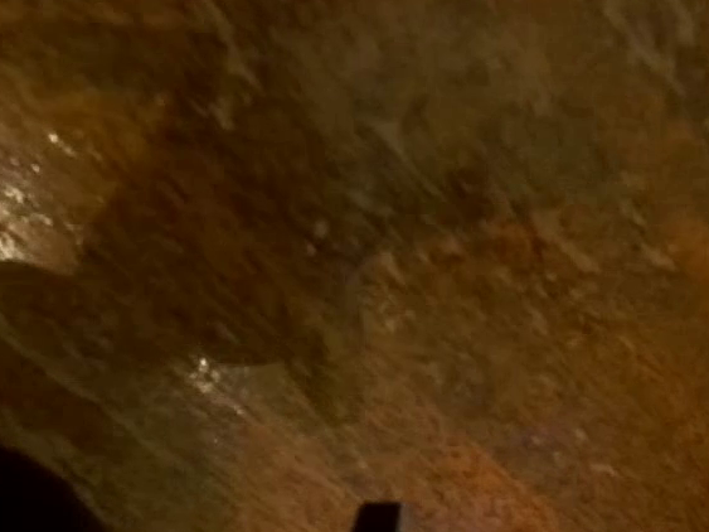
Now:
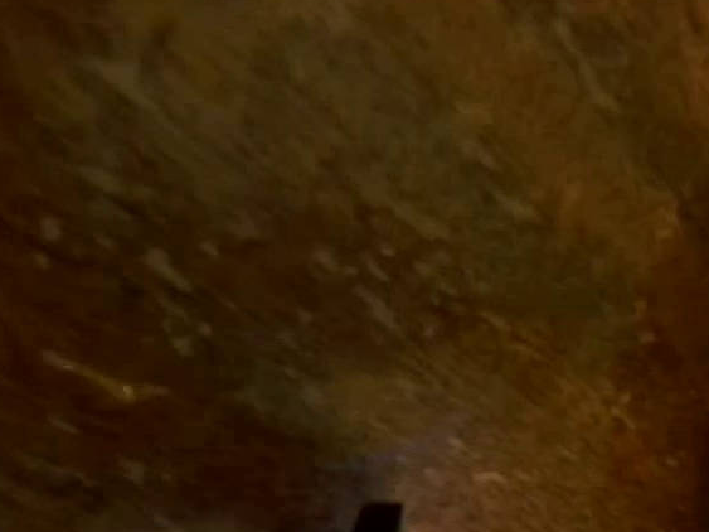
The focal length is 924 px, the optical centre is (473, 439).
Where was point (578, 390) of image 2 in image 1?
[688, 410]
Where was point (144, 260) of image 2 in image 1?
[377, 258]
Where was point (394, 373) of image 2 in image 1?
[541, 371]
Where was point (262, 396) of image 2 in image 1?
[440, 371]
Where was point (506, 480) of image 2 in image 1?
[617, 474]
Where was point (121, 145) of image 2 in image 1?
[378, 177]
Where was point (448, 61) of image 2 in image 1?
[619, 141]
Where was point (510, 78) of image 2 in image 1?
[665, 159]
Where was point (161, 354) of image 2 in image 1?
[376, 328]
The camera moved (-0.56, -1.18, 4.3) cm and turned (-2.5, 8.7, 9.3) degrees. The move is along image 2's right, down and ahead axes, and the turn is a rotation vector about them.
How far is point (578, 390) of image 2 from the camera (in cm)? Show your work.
In image 1: (688, 410)
Lens distortion: small
Without the rotation = (688, 410) rotated by (2.5, -8.7, -9.3) degrees = (535, 348)
Parallax in x = 535 - 578 = -43 px
Pixels from centre = 535 - 473 = 62 px
Depth = (focal length · move right - pixels from centre · move ahead) / parallax = (924 · (-0.56) - 62 · 4.3) / (-43) = (-517.44 - 266.6) / (-43) = -784.04 / (-43) = 18.2 cm
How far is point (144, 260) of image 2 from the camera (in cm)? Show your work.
In image 1: (377, 258)
Lens distortion: small
Without the rotation = (377, 258) rotated by (2.5, -8.7, -9.3) degrees = (198, 240)
Parallax in x = 198 - 144 = 54 px
Pixels from centre = 198 - 473 = -275 px
Depth = (focal length · move right - pixels from centre · move ahead) / parallax = (924 · (-0.56) - (-275) · 4.3) / 54 = (-517.44 - (-1182.5)) / 54 = 665.06 / 54 = 12.3 cm
